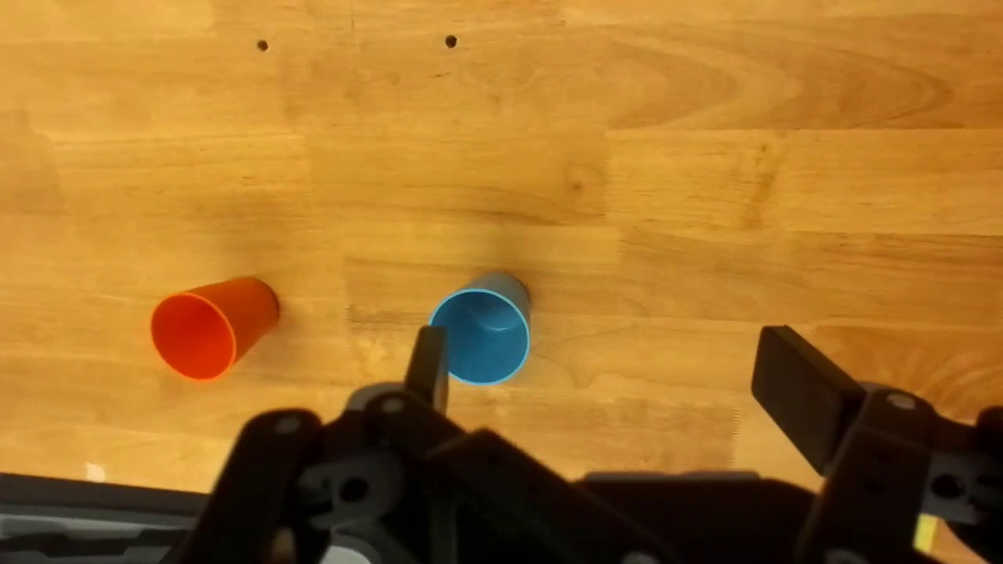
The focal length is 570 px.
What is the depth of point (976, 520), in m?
0.113
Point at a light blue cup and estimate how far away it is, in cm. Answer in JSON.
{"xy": [482, 314], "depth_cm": 50.6}
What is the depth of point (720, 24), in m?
0.412
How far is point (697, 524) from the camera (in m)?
0.085
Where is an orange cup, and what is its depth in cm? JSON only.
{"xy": [210, 334], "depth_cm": 52.5}
